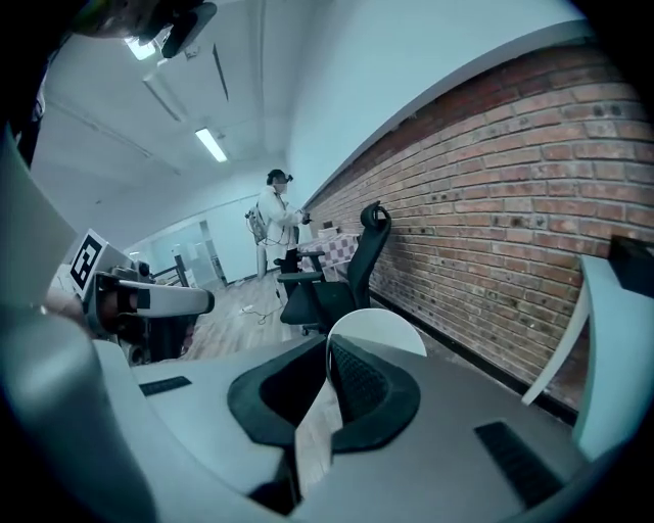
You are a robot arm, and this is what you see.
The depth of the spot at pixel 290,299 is 44.3 in.
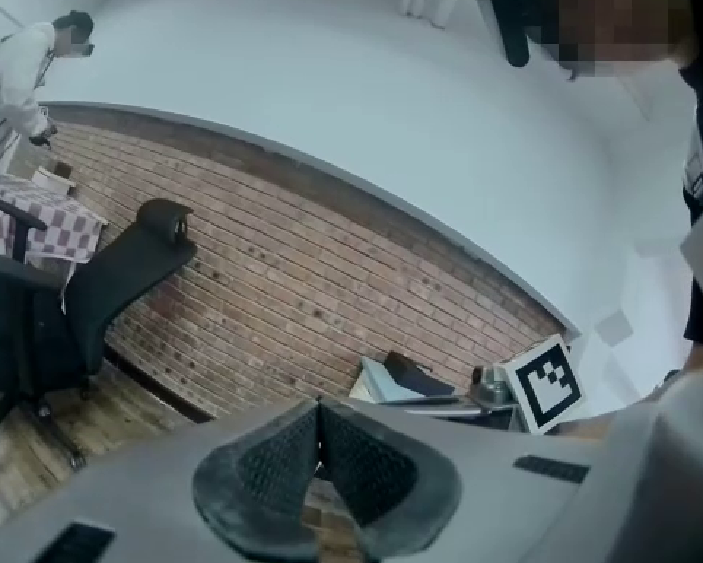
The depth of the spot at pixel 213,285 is 35.2 in.
